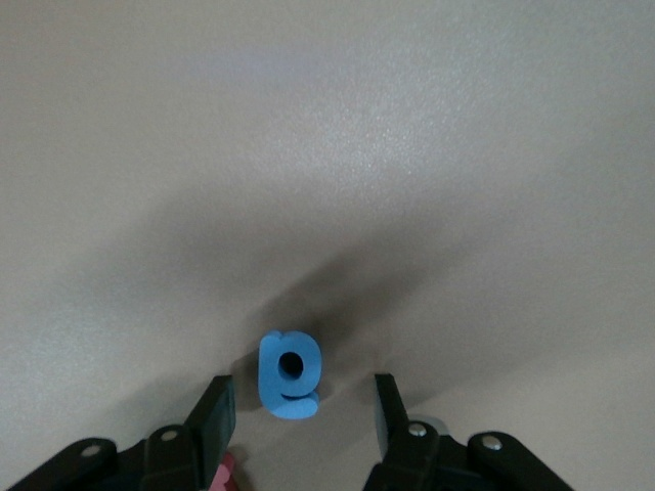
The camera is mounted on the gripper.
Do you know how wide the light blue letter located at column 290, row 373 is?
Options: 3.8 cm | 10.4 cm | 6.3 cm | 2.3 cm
2.3 cm
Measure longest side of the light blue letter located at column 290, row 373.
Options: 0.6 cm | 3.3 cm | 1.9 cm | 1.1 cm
3.3 cm
